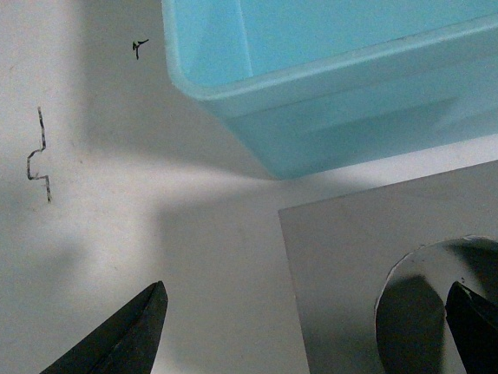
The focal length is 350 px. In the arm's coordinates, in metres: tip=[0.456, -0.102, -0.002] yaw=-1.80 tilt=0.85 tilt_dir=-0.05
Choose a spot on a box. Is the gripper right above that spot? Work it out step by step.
Box: at (324, 86)
Going straight down, the gripper lands at: (298, 286)
Error right in the picture ≈ 0.010 m
Error up in the picture ≈ 0.054 m
Picture right, in the arm's axes = (cos(yaw), sin(yaw)) = (cos(-1.80), sin(-1.80)) = (-0.227, -0.974)
Picture up, in the arm's axes = (-sin(yaw), cos(yaw)) = (0.974, -0.227)
Move = error right · picture right + error up · picture up = 0.010 · (-0.227, -0.974) + 0.054 · (0.974, -0.227) = (0.050, -0.022) m
Goal = tip + move = (0.456, -0.102) + (0.050, -0.022) = (0.506, -0.124) m
Length of the move = √(0.050² + (-0.022)²) = 0.055 m
Lined up (within 0.02 m)? 0.055 ≥ 0.02, so no
